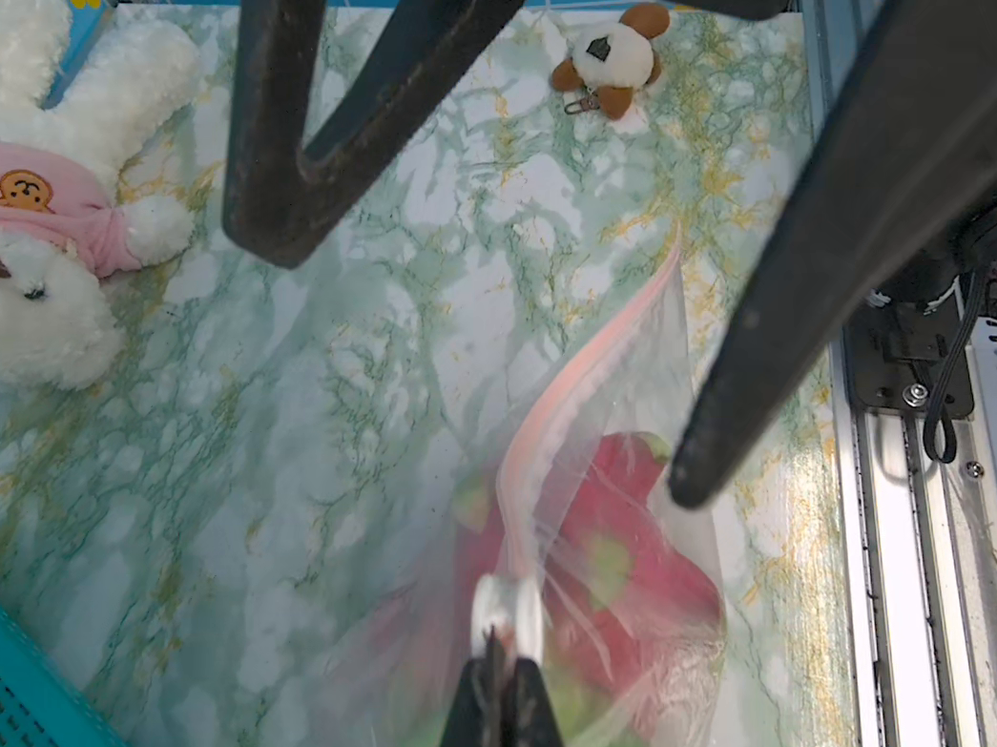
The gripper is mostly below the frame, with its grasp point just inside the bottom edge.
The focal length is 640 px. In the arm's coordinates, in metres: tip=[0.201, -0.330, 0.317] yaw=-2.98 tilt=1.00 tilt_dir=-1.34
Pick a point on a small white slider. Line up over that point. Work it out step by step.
Small white slider: at (508, 610)
Going straight down, the gripper lands at: (553, 721)
Error right in the picture ~ 0.004 m
Error up in the picture ~ 0.011 m
Picture right, in the arm's axes = (cos(yaw), sin(yaw)) = (cos(-2.98), sin(-2.98)) = (-0.987, -0.161)
Picture up, in the arm's axes = (-sin(yaw), cos(yaw)) = (0.161, -0.987)
Move = error right * picture right + error up * picture up = 0.004 * (-0.987, -0.161) + 0.011 * (0.161, -0.987) = (-0.002, -0.012) m
Goal = tip + move = (0.201, -0.330) + (-0.002, -0.012) = (0.199, -0.342) m
Distance to move = sqrt((-0.002)**2 + (-0.012)**2) = 0.012 m
Lined up to begin with (within 0.02 m)? 0.012 < 0.02, so yes
